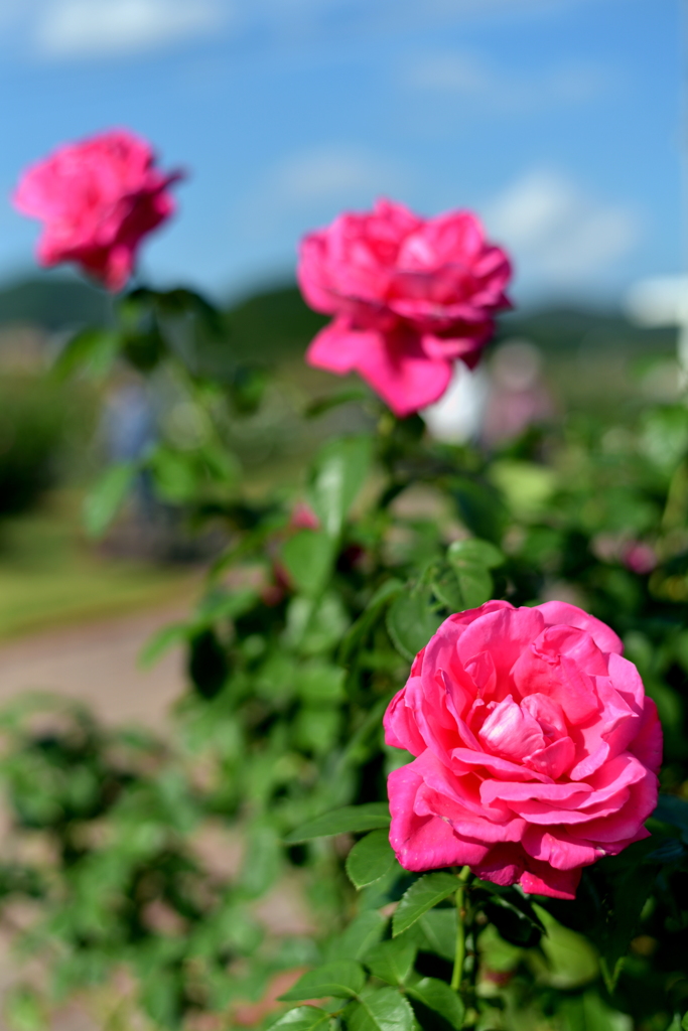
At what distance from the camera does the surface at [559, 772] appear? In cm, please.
56.1 cm

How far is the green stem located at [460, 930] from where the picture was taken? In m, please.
0.627 m

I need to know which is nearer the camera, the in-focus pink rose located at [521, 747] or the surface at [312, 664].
the in-focus pink rose located at [521, 747]

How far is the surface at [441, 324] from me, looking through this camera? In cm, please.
80.6 cm

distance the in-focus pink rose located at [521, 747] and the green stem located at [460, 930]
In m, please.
0.107 m

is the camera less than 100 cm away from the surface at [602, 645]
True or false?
true

